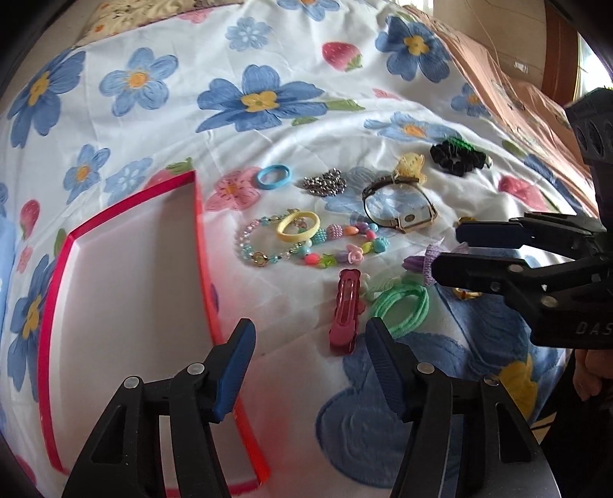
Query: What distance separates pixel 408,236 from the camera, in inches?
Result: 7.5in
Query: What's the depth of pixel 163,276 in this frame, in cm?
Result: 17.4cm
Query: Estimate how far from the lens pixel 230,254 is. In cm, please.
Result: 18.9cm
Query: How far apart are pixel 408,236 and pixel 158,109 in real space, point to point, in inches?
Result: 20.8in
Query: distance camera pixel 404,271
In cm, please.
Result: 16.0cm
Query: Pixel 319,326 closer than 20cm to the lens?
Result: yes
